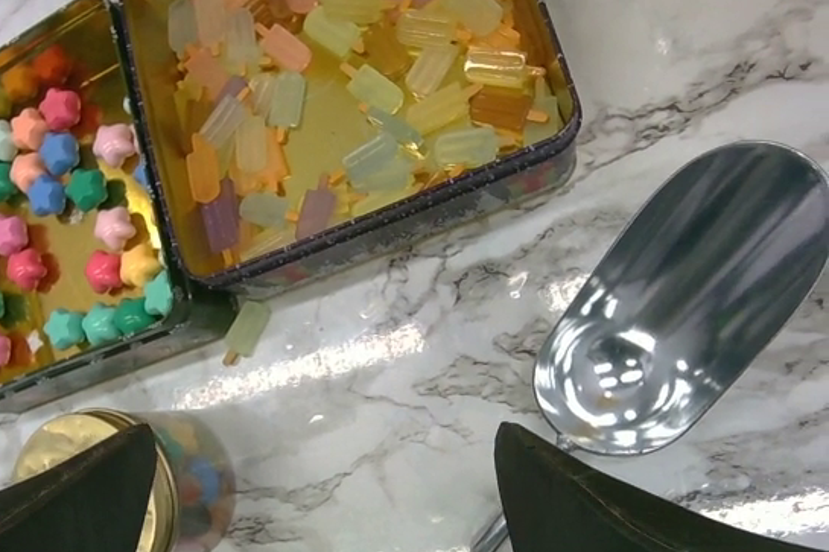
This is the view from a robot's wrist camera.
Moving straight along its axis, the tool tip reaches the level of the jar after 4 centimetres.
Seen from the wrist camera, the gold lid is offset from the fingertips by 11 centimetres to the left.
The gold lid lies ahead of the gripper tips, along the gripper axis, by 6 centimetres.
